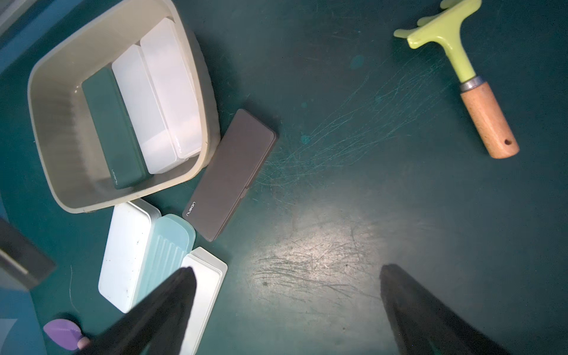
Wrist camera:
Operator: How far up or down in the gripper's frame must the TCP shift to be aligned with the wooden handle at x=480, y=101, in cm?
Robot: It's 5.4 centimetres up in the gripper's frame.
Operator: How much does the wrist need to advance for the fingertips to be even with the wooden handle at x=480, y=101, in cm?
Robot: Looks like 16.0 centimetres.
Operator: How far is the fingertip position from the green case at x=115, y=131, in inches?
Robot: 15.8 inches, roughly.
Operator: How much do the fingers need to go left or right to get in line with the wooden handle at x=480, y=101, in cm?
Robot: It's 21.0 centimetres to the right.
